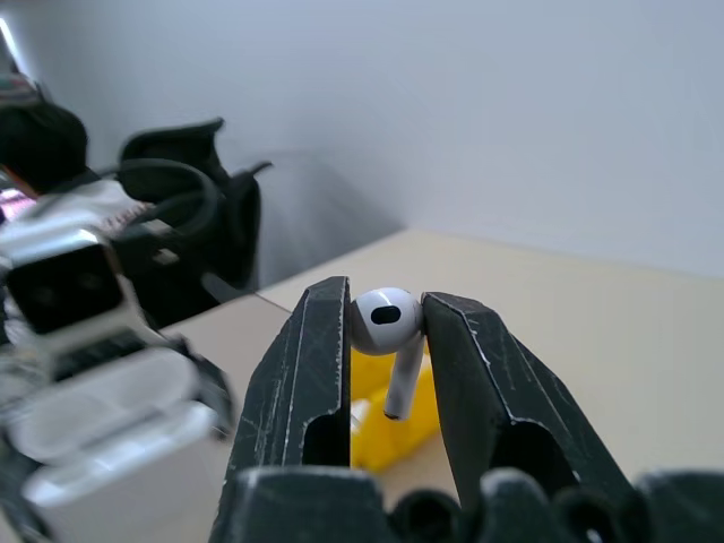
between pixel (545, 489) and pixel (41, 476) which is further from camera
Answer:
Pixel (41, 476).
What's the range from the camera to pixel (493, 352)?
Answer:
~68 mm.
Along the viewing direction, how far away is pixel (284, 346)?
Answer:
~70 mm.
